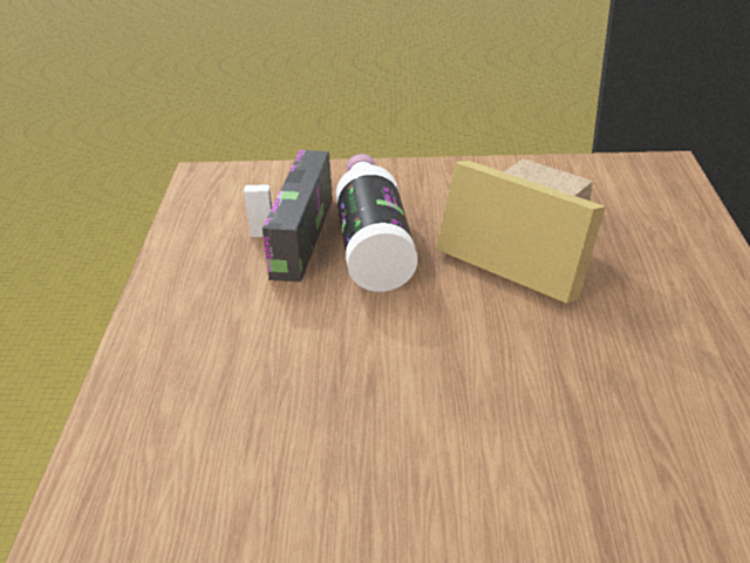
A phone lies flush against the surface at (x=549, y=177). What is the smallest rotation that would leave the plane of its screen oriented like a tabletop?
0°.
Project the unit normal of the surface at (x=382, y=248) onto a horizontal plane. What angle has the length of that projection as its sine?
90°.
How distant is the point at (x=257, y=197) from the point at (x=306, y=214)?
6 centimetres.
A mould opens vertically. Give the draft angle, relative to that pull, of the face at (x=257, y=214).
0°.
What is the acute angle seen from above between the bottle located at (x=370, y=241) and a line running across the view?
83°.
